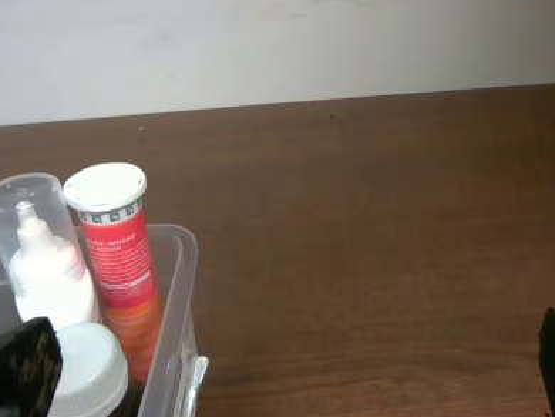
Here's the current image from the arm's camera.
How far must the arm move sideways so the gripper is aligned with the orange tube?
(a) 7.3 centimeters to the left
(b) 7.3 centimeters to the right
a
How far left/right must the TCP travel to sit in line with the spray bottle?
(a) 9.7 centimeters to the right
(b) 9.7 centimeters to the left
b
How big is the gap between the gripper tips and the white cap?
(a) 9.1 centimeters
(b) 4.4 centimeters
a
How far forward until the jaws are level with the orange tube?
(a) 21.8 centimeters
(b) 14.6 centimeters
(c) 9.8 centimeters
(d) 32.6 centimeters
c
